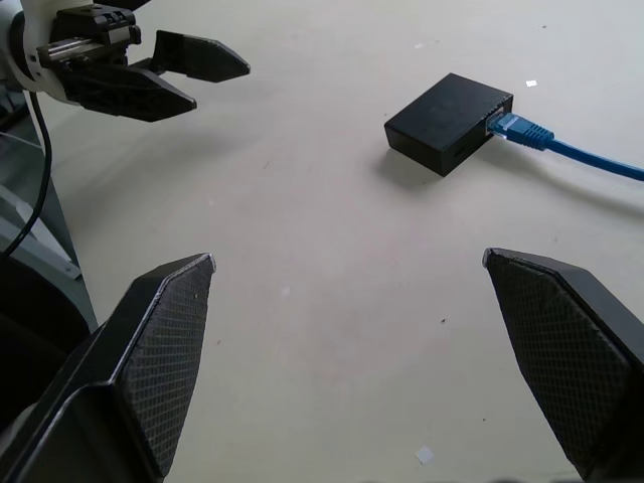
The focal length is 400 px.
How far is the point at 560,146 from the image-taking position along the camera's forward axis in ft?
0.67

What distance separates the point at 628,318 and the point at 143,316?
0.263 ft

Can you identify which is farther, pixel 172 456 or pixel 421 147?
pixel 421 147

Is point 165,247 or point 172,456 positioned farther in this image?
point 165,247

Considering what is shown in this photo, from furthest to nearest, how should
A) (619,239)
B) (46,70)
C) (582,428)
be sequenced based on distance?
(46,70)
(619,239)
(582,428)

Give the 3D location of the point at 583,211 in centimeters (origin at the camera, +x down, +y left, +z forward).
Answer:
(-1.5, -12.7, 18.8)

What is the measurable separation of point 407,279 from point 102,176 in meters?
0.28

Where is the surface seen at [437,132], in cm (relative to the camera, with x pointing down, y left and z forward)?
(-6.2, -6.8, 22.4)

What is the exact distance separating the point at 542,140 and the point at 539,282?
6.33 inches

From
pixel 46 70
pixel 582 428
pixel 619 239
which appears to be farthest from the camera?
pixel 46 70

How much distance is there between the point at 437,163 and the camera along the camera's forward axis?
0.22 meters

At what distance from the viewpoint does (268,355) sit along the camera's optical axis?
198mm

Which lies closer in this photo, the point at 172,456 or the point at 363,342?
the point at 172,456

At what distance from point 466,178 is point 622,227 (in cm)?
7.6

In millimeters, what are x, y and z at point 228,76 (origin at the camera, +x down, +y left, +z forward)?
(-126, 67, 302)

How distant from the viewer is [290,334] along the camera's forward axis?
20.2cm

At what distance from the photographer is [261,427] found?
0.18 metres

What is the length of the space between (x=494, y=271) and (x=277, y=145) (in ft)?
0.73

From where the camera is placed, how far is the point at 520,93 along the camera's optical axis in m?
0.24

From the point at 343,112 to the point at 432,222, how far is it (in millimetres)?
122

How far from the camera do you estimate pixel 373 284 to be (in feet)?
0.66

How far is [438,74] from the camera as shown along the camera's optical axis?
0.918ft

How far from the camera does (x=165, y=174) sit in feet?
1.03
